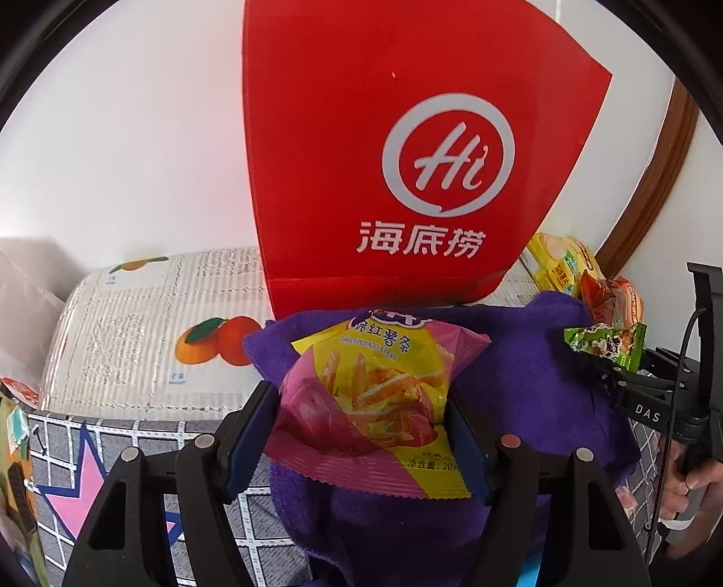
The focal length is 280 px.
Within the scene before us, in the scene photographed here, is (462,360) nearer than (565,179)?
Yes

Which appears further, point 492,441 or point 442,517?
point 442,517

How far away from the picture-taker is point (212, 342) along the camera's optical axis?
0.710ft

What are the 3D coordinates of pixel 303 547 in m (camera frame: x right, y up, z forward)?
(-0.027, -0.120, 0.103)

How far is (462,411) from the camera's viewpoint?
0.085 metres

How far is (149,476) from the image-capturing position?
0.053 m

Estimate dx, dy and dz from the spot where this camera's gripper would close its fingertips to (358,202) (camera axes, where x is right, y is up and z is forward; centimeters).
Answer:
(0.2, 10.0, 2.4)

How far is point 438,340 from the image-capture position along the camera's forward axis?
10.3 centimetres

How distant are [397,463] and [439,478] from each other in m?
0.017

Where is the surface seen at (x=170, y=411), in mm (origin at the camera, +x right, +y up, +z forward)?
(-144, -76, 170)

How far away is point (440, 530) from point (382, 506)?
4.9 centimetres

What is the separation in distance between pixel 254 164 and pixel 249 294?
15.1 cm

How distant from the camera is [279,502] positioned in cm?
12.1

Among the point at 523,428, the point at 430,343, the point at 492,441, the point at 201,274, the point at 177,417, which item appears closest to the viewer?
the point at 492,441

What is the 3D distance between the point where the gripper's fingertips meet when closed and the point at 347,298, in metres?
0.105

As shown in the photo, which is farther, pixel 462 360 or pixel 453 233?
pixel 453 233

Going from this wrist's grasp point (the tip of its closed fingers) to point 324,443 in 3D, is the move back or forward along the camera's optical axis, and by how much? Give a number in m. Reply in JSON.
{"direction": "back", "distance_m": 0.035}

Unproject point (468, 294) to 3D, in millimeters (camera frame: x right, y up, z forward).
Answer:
(107, 18, 250)

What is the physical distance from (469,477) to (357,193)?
14.8 centimetres

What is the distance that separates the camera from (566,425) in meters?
0.199

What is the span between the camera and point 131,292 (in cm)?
22.7

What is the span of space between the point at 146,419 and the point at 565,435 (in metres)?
0.371

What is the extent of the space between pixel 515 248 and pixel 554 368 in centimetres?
13.8

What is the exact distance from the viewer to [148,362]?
0.191 metres

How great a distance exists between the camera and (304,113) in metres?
0.103

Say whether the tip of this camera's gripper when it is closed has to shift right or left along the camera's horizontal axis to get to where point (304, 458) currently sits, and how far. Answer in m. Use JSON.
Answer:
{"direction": "left", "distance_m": 0.020}

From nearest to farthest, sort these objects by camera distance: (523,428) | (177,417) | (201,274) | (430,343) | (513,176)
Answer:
(430,343) → (513,176) → (177,417) → (523,428) → (201,274)
